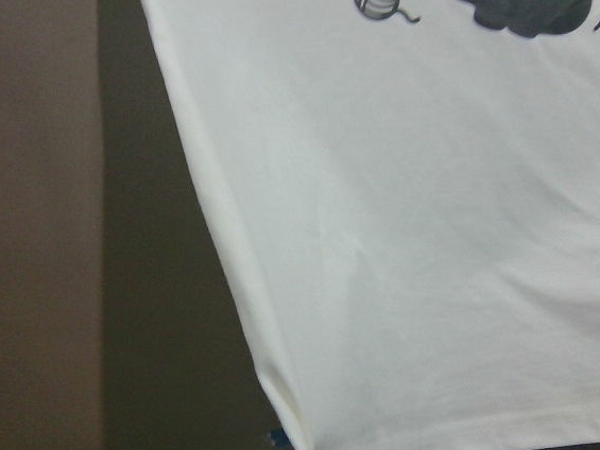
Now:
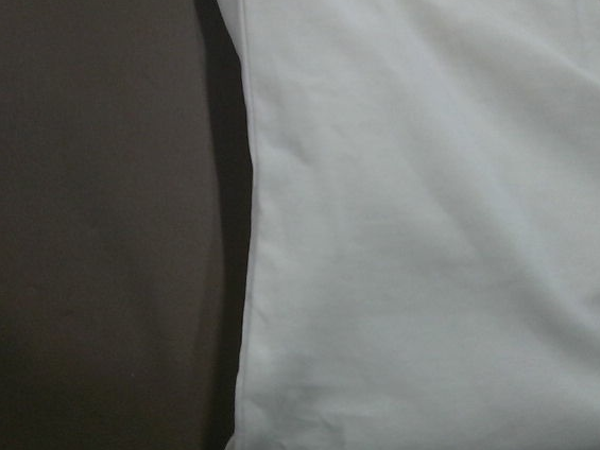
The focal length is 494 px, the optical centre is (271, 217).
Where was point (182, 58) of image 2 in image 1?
out of view
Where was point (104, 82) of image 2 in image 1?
out of view
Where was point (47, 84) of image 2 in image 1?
out of view
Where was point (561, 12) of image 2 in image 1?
out of view
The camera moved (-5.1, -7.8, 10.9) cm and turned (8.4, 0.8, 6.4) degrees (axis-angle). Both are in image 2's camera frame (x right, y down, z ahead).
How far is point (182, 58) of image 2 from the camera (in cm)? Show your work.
Match in image 1: out of view, so can't triangulate
Estimated depth ≈ 21.3 cm
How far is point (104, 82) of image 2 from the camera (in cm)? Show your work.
Match in image 1: out of view, so can't triangulate
Estimated depth ≈ 20.5 cm
